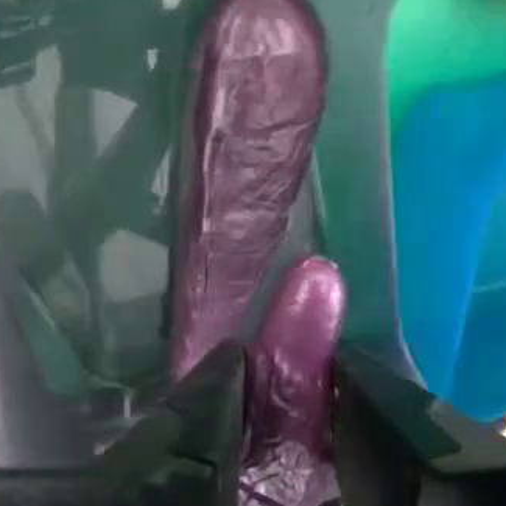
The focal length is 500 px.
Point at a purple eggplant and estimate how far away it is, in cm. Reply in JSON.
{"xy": [288, 375], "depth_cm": 8.6}
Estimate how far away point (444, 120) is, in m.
0.175
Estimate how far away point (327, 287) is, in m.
0.084
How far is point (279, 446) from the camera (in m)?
0.087
